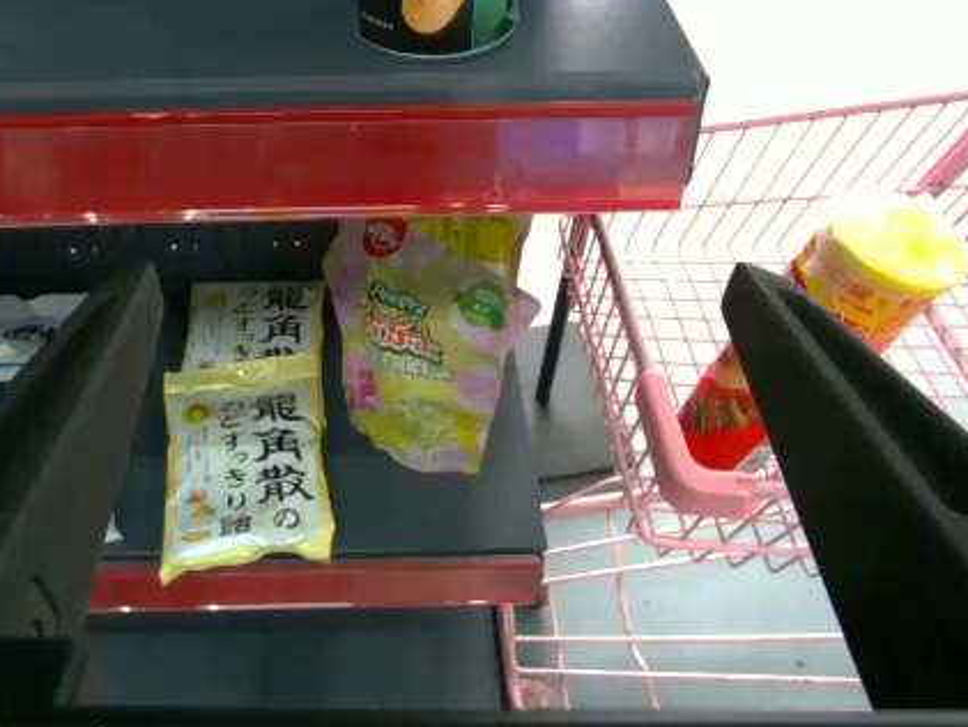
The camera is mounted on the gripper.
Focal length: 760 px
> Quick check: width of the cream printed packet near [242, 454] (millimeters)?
123 mm.
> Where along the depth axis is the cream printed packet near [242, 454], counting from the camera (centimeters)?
60.7 cm.
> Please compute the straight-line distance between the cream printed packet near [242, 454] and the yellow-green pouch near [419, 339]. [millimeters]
181 mm.
